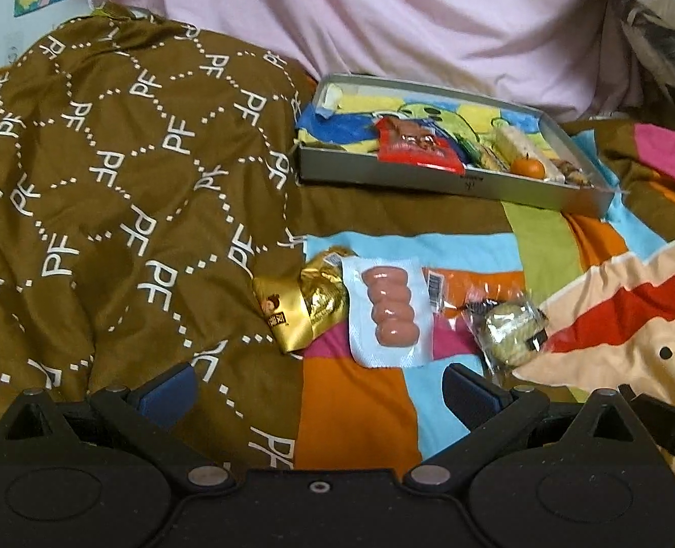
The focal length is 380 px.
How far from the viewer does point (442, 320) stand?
0.273 meters

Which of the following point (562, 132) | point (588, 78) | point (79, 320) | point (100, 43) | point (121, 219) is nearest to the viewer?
point (79, 320)

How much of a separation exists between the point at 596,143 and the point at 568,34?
0.258m

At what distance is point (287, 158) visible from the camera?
31.4 cm

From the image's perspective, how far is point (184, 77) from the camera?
0.304 metres

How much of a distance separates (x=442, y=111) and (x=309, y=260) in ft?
1.126

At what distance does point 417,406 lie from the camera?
0.220 m

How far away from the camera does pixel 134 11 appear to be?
0.438 meters

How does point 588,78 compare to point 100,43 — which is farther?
point 588,78

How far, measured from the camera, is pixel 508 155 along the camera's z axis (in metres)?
0.405

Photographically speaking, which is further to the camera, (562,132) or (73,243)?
(562,132)

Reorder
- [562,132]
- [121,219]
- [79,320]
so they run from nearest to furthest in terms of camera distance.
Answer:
1. [79,320]
2. [121,219]
3. [562,132]

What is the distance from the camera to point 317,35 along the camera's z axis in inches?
17.44

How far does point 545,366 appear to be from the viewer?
251 mm

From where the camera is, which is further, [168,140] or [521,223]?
[521,223]

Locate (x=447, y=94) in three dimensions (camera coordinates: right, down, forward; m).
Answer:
(0.164, -0.263, 0.497)

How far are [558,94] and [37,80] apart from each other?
2.262 ft

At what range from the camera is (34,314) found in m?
0.174

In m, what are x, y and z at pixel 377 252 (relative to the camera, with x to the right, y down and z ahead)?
(0.033, -0.018, 0.306)

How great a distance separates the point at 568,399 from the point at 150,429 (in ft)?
0.825

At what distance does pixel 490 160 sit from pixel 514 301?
0.167 metres

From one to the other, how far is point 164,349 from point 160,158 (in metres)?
0.164

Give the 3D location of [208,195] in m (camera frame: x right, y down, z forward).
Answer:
(-0.091, -0.056, 0.254)
